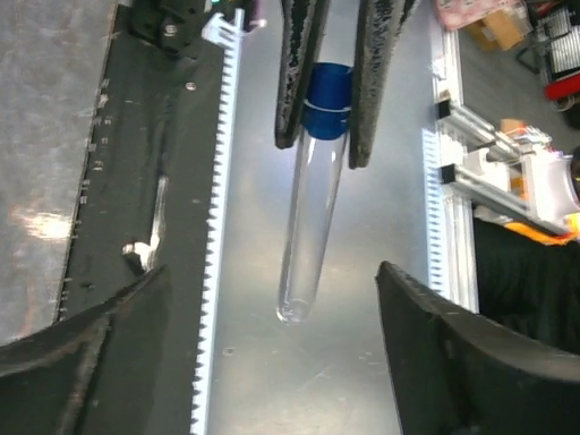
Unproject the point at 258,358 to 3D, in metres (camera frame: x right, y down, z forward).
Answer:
(-0.029, 0.132, 0.414)

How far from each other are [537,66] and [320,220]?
3927 millimetres

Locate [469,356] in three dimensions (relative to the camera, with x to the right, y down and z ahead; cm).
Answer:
(3.1, 2.4, 7.8)

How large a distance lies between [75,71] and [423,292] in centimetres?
34.7

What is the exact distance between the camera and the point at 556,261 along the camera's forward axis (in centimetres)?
93.4

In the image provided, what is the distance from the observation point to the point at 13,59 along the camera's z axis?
324mm

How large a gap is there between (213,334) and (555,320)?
76.1 cm

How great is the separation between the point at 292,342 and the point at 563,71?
3653 millimetres

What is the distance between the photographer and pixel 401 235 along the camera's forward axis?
60.1 cm

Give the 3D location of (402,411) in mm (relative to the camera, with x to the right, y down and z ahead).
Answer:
(30, 52, 120)

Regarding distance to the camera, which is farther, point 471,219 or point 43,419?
point 471,219

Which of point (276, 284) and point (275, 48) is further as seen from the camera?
point (275, 48)

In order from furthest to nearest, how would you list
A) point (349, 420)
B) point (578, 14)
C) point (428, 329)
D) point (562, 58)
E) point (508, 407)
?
point (562, 58), point (578, 14), point (349, 420), point (428, 329), point (508, 407)

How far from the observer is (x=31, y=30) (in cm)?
33.7

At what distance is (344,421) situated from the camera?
470mm

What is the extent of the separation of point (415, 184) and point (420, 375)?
1.872 ft

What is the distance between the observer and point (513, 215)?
80.8 cm

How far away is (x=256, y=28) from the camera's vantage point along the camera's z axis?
49.4 centimetres

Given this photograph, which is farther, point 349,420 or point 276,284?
point 349,420

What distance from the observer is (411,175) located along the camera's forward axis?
646 millimetres

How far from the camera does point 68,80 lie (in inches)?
13.72

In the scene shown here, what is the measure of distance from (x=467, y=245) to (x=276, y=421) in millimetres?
436

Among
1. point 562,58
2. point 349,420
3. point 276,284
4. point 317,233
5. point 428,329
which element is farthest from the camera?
point 562,58
